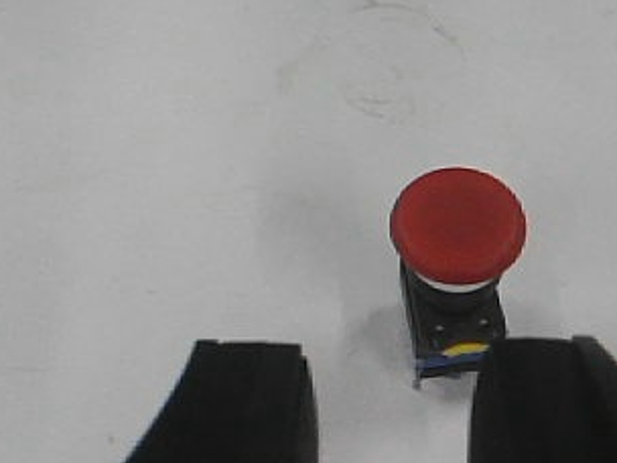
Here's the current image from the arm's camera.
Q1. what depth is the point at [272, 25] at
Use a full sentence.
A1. The distance between the lens and the point at [272, 25] is 42.5 cm.

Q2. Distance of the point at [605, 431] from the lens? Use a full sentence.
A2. The estimated depth of the point at [605, 431] from the camera is 9.1 cm.

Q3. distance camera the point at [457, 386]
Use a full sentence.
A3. The point at [457, 386] lies at roughly 33.4 cm from the camera.

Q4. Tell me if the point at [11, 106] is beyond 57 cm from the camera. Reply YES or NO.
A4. NO

